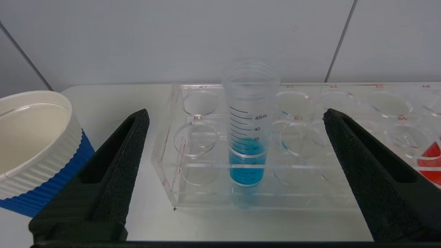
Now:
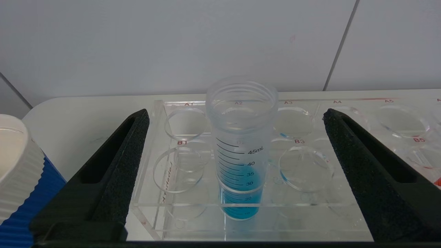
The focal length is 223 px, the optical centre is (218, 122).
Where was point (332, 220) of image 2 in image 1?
[325, 185]
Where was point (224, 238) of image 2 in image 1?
[232, 201]
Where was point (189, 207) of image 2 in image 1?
[202, 175]
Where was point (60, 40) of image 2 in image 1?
[83, 29]
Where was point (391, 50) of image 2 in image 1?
[382, 39]
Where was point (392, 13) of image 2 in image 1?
[382, 6]
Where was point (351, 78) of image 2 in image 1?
[346, 65]
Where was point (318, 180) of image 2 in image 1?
[313, 152]
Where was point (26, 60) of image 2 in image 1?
[51, 48]
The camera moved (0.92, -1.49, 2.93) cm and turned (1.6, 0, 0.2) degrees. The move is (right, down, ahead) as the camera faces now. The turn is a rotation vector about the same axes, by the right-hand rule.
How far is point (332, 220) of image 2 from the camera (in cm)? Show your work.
Same point in image 1: (325, 185)
Lens distortion: small
With the camera's turn undone = (325, 185) rotated by (-1.6, 0, -0.2) degrees = (326, 191)
Parallax in y = 191 - 220 = -29 px
Pixels from centre = 191 - 122 = 69 px
Depth = (focal length · move down - pixels from centre · move ahead) / parallax = (223 · (-1.49) - 69 · 2.93) / (-29) = (-332.27 - 202.17) / (-29) = -534.44 / (-29) = 18.4 cm
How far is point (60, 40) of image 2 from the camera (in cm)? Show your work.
Same point in image 1: (83, 29)
Lens distortion: small
With the camera's turn undone = (83, 29) rotated by (-1.6, 0, -0.2) degrees = (84, 37)
Parallax in x = 84 - 60 = 24 px
Pixels from centre = 84 - 218 = -134 px
Depth = (focal length · move right - pixels from centre · move ahead) / parallax = (223 · 0.92 - (-134) · 2.93) / 24 = (205.16 - (-392.62)) / 24 = 597.78 / 24 = 24.9 cm
